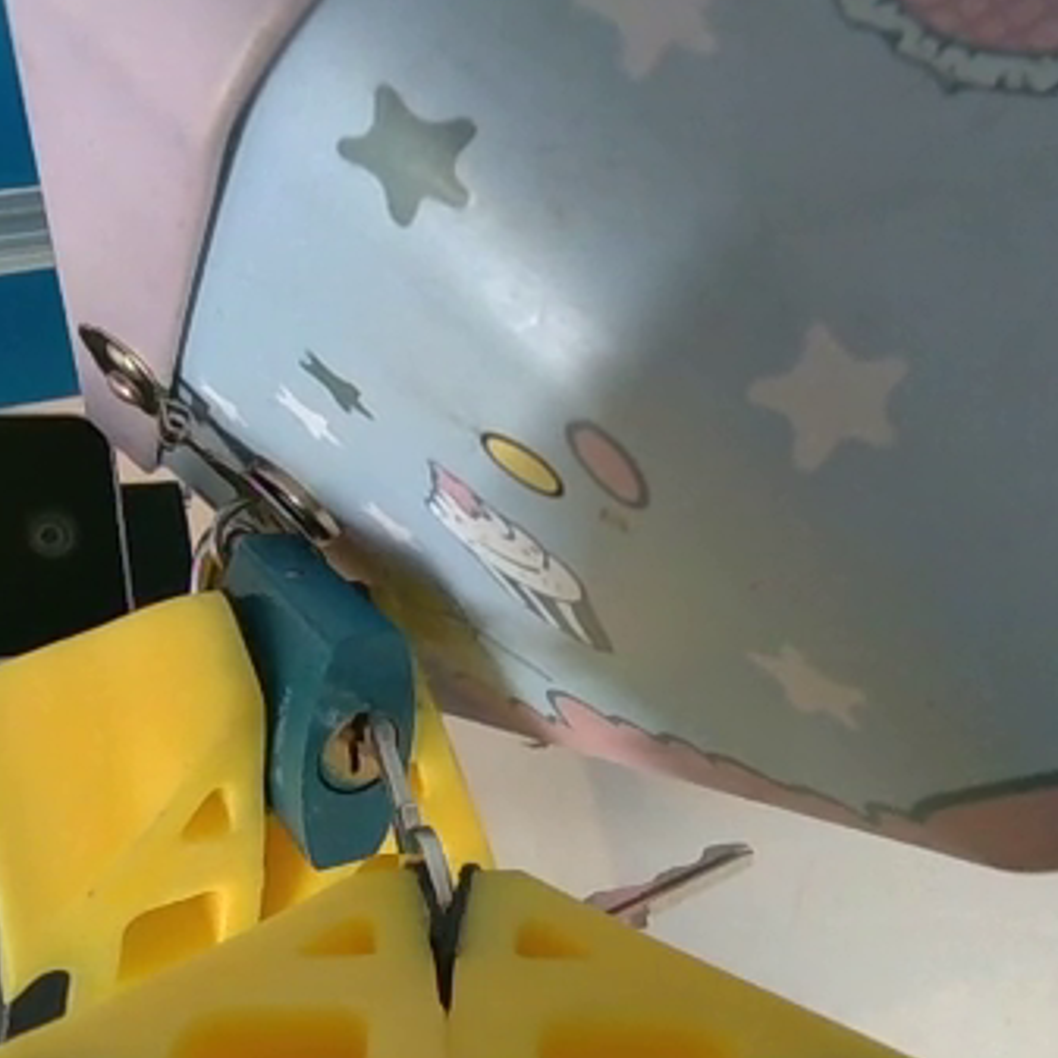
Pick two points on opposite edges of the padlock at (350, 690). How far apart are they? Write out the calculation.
True size ≈ 1.4 cm
Endpoints: (271, 705), (416, 678)
Size in the image = √((416 − 271)² + (705 − 678)²) = 147 px
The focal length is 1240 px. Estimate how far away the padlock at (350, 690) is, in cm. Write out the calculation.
Distance = focal length × true size ÷ size in the image = 1240 × 1.4 ÷ 147 = 11.8 cm
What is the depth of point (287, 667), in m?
0.11
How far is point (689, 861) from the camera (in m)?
0.37
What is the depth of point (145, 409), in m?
0.12
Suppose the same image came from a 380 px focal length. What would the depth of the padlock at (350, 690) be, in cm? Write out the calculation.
Distance = focal length × true size ÷ size in the image = 380 × 1.4 ÷ 147 = 3.6 cm
